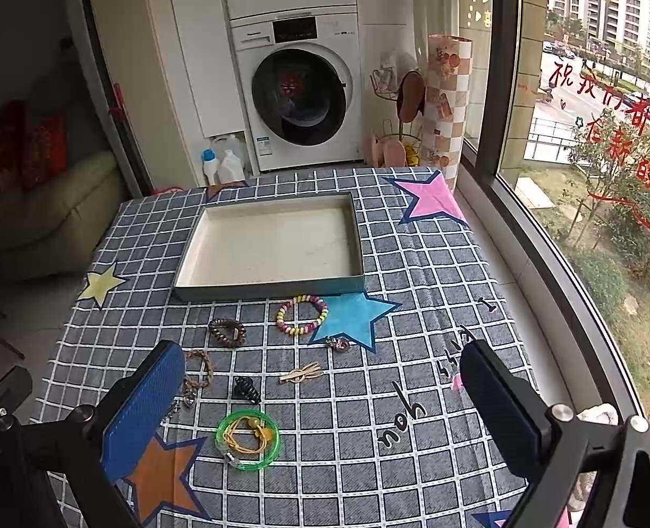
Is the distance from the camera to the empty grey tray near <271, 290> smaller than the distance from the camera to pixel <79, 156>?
Yes
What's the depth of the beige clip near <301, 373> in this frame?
15.4in
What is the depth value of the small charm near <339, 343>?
16.3in
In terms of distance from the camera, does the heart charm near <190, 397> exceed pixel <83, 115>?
No
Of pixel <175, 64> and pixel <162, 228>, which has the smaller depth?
Pixel <162, 228>
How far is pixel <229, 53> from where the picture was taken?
49.5in
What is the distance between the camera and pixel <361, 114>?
59.8in
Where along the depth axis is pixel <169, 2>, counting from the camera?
39.4in
